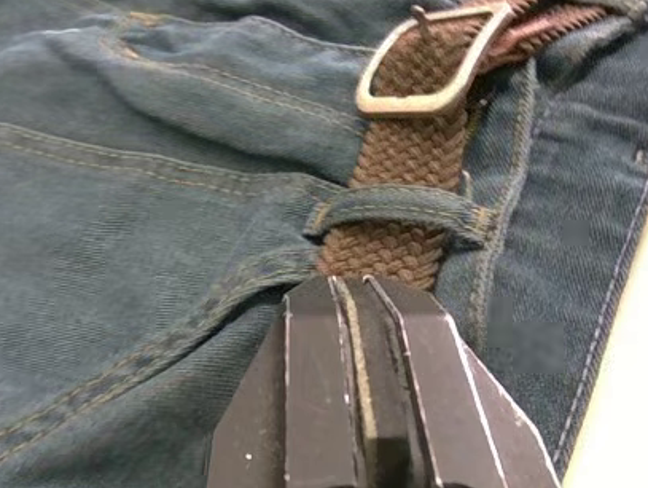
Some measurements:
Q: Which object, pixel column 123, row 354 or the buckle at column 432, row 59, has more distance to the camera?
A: the buckle at column 432, row 59
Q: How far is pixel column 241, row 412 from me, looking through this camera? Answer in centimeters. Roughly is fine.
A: 6 centimeters
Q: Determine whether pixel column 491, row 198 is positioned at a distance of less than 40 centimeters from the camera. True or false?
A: true
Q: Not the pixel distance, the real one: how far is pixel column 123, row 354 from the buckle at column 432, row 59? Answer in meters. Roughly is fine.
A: 0.12 meters
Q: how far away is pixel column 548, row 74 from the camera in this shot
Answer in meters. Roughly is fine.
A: 0.21 meters
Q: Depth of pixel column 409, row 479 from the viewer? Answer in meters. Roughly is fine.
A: 0.06 meters
